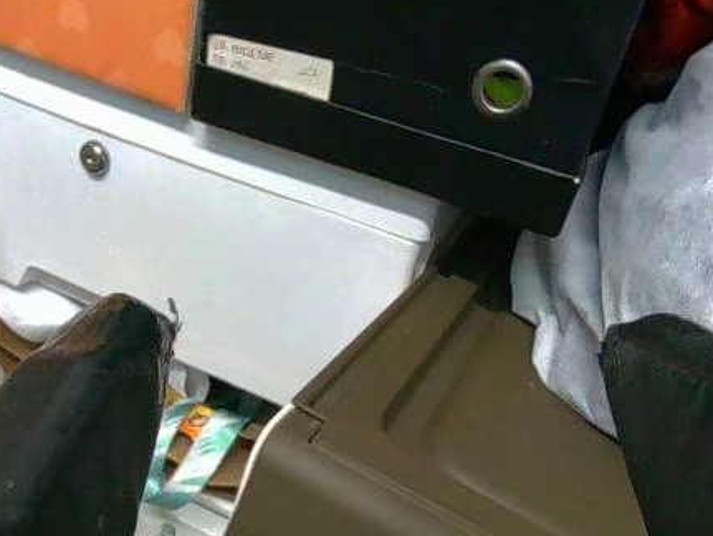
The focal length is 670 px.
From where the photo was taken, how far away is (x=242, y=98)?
371mm

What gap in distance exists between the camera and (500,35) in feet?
1.022

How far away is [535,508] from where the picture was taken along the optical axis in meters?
0.258

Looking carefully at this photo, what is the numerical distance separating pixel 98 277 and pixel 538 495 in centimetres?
33.4

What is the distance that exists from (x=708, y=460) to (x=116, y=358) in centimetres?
6.7

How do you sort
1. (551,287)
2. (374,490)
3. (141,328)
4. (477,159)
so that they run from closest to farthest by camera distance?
(141,328), (374,490), (477,159), (551,287)

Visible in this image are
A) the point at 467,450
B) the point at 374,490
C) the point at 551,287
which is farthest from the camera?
the point at 551,287

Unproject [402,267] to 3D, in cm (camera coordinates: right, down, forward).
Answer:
(2.6, 0.0, 39.0)

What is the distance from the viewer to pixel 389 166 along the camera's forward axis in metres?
0.355

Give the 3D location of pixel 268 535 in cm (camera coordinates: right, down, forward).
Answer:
(-3.2, 9.8, 24.3)

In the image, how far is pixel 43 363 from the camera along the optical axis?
0.235 ft

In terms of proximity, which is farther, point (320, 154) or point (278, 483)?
point (320, 154)

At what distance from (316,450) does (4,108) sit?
333 millimetres

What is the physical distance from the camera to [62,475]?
0.199ft

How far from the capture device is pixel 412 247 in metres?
0.384

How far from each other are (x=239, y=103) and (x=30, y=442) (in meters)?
0.331

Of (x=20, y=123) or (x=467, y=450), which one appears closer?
(x=467, y=450)

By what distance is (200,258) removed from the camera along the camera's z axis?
17.16 inches

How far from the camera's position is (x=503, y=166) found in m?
0.333

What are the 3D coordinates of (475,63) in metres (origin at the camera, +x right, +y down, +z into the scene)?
(0.054, -0.094, 0.319)

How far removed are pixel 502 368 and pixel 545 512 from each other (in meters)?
0.102

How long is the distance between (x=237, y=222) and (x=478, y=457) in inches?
8.43

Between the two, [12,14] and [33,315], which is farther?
[33,315]
